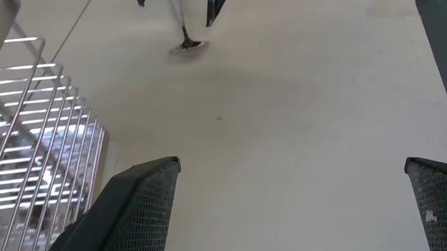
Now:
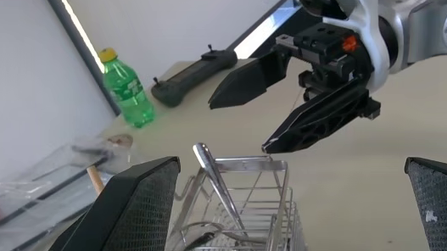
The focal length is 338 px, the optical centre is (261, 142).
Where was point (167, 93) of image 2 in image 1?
out of view
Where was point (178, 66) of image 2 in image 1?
out of view
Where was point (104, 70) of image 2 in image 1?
out of view
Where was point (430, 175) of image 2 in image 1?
on the gripper
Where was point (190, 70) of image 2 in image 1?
out of view
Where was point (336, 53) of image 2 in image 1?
out of view
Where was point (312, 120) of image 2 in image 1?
moved
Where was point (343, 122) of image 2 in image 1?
out of view
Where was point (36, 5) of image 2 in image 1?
out of view
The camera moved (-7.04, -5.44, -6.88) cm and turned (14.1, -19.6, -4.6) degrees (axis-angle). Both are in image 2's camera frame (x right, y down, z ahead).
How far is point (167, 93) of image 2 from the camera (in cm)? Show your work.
In image 1: out of view, so can't triangulate
Depth ≈ 69.9 cm
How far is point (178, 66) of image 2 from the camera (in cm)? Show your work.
In image 1: out of view, so can't triangulate
Depth ≈ 82.6 cm
